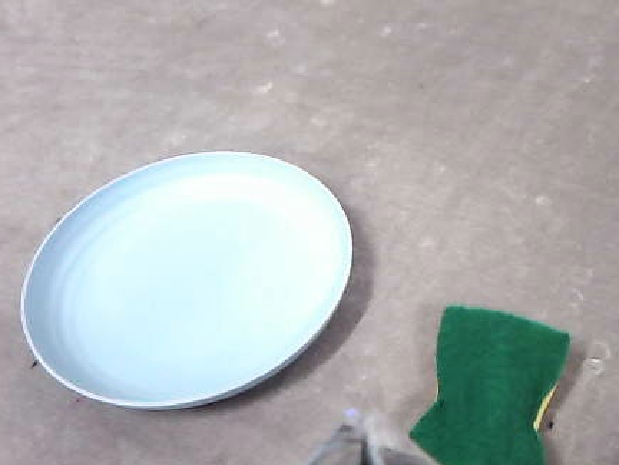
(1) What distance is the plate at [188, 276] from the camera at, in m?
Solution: ~0.41 metres
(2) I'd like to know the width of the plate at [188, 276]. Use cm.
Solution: ~20 centimetres
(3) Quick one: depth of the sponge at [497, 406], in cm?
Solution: ~31 centimetres
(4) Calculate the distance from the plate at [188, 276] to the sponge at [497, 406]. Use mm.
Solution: ~217 millimetres
